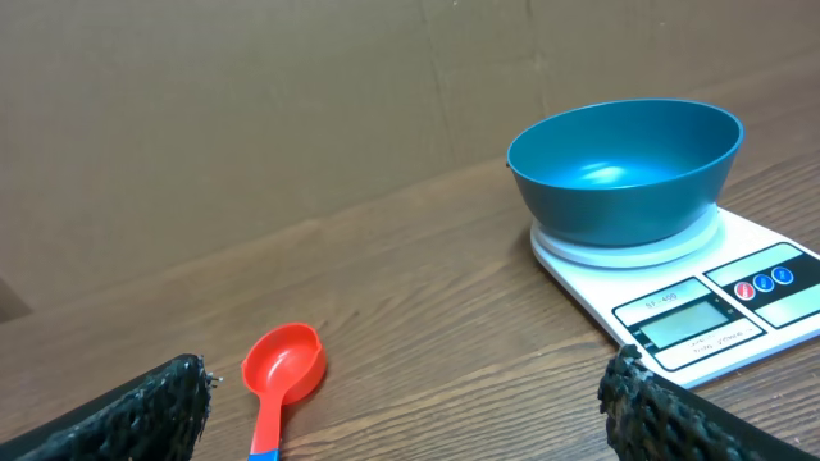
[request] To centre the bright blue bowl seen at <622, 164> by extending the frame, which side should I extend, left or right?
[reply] right
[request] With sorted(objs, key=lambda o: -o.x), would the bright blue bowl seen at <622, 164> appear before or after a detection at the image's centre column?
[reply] before
